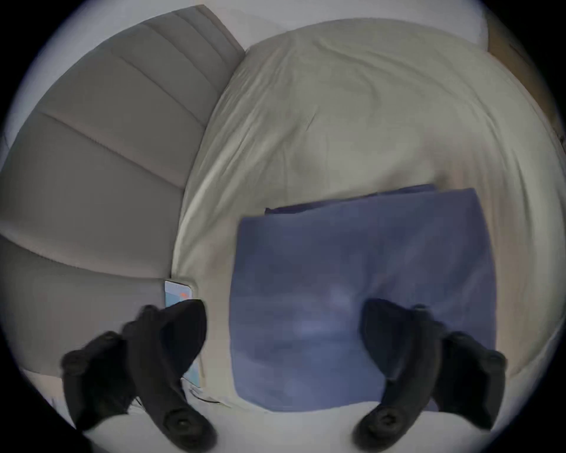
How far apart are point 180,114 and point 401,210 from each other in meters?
0.382

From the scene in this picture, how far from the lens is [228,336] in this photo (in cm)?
15.5

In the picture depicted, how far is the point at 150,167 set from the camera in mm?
195

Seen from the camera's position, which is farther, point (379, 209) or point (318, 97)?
point (318, 97)

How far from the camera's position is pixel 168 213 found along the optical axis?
9.04 inches

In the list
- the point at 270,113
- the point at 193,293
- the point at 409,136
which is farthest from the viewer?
the point at 270,113

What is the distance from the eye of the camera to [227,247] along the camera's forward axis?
0.185 metres

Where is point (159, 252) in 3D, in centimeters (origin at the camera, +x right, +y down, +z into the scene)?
(-18.8, 3.7, 20.9)

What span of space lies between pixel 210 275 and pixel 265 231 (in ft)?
0.305

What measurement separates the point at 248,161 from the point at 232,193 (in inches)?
1.96

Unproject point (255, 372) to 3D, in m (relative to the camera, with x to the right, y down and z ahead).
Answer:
(-0.026, 0.132, 0.113)

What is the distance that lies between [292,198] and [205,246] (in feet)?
0.414

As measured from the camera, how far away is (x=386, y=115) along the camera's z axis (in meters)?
0.148

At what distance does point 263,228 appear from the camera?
159mm

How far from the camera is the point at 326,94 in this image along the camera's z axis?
0.190 metres

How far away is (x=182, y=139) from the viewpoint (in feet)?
0.824

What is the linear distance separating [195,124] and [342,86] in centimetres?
28.8

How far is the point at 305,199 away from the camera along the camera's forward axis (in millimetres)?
163

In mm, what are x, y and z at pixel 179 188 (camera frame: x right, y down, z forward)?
(-180, -67, 252)

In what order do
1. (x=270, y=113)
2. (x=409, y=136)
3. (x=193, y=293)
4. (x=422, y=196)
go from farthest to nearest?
(x=270, y=113)
(x=193, y=293)
(x=409, y=136)
(x=422, y=196)

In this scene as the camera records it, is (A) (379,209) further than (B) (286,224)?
No

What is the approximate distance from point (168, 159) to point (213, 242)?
0.570ft
